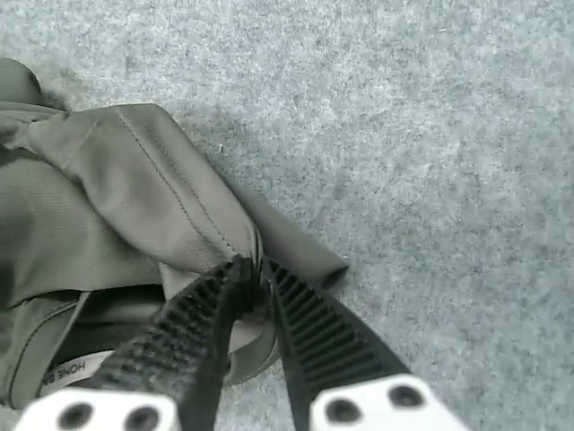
pixel x=165, y=358 camera distance (cm): 8.9
lens-to-pixel x=500, y=161 distance (cm): 17.2
measured distance the pale label located at x=76, y=366 to pixel x=386, y=30 (cm): 18.9
pixel x=386, y=30 camera depth (cm): 18.5
pixel x=47, y=311 distance to camera (cm): 15.3
pixel x=47, y=311 → pixel x=500, y=161 length (cm): 18.9
the pale label located at x=76, y=366 or pixel x=280, y=100 in front: pale label located at x=76, y=366
depth reading for pixel x=434, y=129 (cm): 17.7
